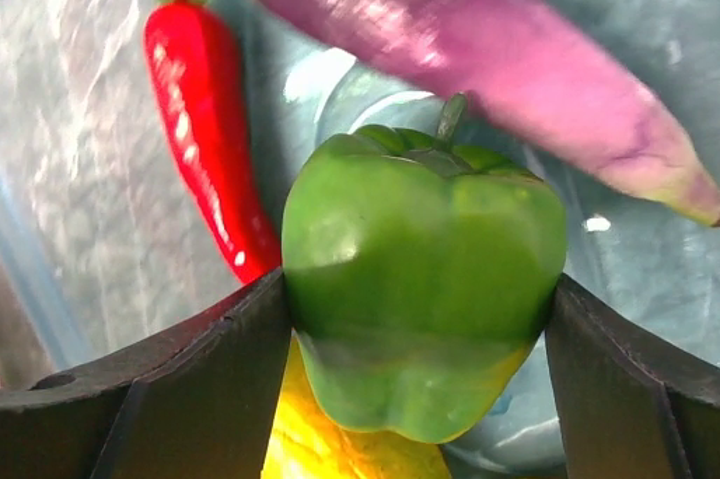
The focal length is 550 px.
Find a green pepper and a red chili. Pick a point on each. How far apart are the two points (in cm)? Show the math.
Green pepper: pixel (423, 275), depth ≈ 12.1 cm
Red chili: pixel (202, 142), depth ≈ 20.1 cm
Difference in the image plane ≈ 9.2 cm
Depth difference = 20.1 - 12.1 = 8.0 cm
Straight-line distance = √(difference in the image plane² + depth difference²) = √(9.2² + 8.0²) = 12.2 cm
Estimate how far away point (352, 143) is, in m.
0.13
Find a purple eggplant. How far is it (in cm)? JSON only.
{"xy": [467, 44], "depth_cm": 14.9}
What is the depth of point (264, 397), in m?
0.12
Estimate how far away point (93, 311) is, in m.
0.31
